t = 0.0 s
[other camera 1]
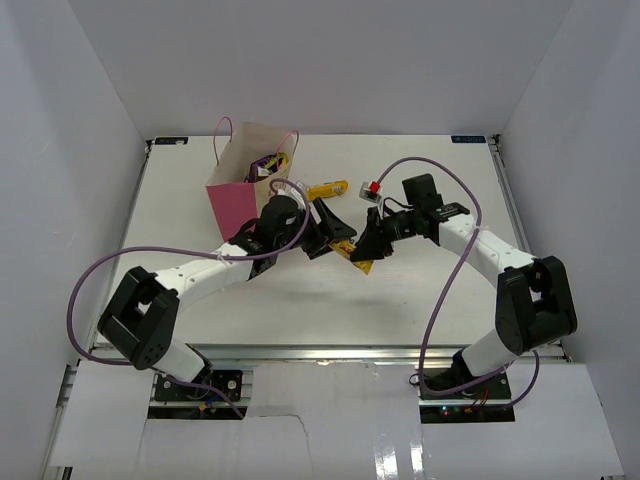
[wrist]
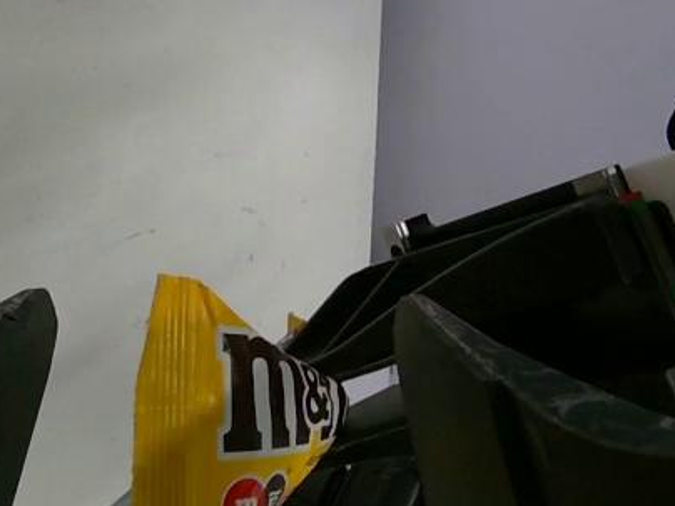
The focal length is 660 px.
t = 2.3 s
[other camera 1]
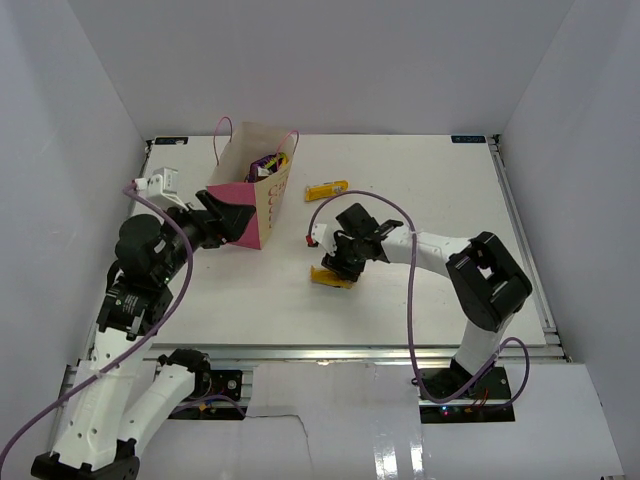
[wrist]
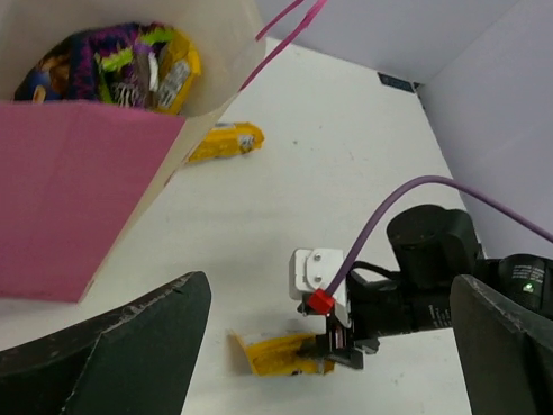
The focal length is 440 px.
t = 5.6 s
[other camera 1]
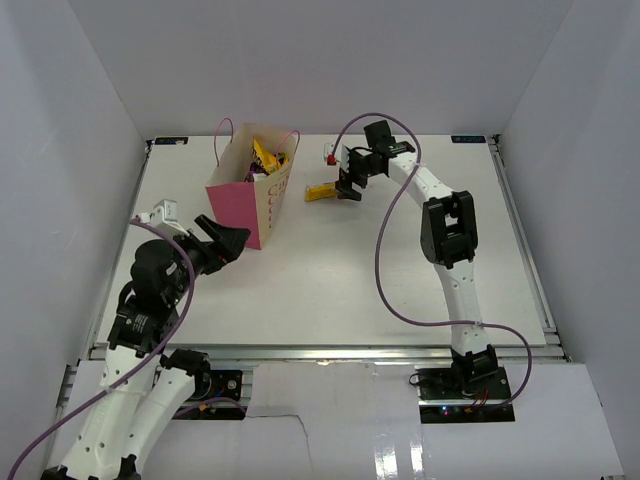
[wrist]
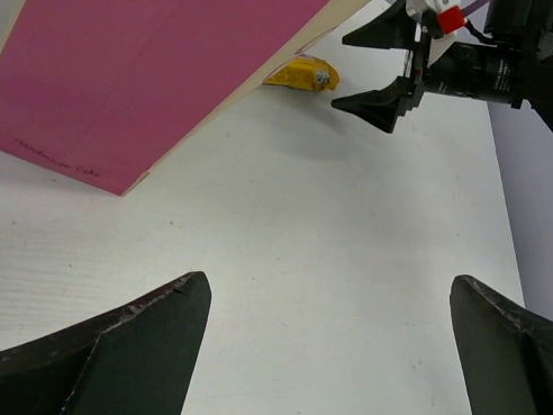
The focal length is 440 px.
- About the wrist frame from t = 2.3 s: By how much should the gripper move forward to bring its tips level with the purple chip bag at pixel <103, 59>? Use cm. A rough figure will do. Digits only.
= 24
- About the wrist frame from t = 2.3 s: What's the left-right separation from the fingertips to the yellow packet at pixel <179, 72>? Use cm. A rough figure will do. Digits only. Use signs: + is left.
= +13
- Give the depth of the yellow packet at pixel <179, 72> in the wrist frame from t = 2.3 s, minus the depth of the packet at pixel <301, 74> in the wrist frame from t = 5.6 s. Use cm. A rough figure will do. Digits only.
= -15
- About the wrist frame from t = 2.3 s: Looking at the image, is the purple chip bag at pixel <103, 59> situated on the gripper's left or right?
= left
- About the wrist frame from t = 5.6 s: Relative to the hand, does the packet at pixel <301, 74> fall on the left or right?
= left
